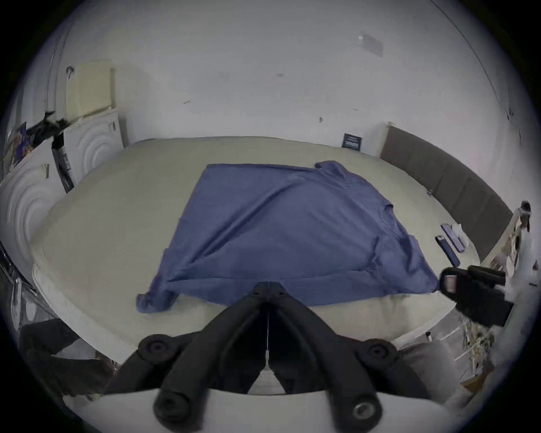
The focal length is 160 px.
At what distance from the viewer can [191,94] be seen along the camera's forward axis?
31.82 inches

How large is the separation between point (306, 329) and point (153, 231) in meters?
0.37

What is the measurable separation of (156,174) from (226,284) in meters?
0.52

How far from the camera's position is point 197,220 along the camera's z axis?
1.096ft

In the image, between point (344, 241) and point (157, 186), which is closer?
point (344, 241)

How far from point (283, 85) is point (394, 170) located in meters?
0.94

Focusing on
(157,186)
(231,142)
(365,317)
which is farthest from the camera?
(231,142)

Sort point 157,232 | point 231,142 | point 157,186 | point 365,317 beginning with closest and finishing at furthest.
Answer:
point 365,317 < point 157,232 < point 157,186 < point 231,142

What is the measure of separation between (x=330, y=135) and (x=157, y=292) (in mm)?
1329

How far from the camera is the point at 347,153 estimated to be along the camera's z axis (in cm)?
96.3

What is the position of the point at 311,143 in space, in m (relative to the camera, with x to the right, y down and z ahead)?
(0.294, -0.529, 1.050)

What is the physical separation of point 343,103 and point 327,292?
1.27m

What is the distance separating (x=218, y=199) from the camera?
40.0cm

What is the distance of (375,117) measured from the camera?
3.130 ft

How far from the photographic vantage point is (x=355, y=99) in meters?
0.88

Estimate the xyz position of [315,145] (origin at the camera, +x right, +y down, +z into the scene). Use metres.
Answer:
(0.317, -0.510, 1.030)

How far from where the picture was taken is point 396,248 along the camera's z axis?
12.66 inches

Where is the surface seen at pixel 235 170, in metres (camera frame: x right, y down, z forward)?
(-0.119, -0.158, 0.521)

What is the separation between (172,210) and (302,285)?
34.4 cm

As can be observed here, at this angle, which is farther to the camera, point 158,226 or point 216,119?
point 216,119

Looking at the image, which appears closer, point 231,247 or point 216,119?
point 231,247

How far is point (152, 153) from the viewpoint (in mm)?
687

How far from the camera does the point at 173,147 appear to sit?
0.77 m
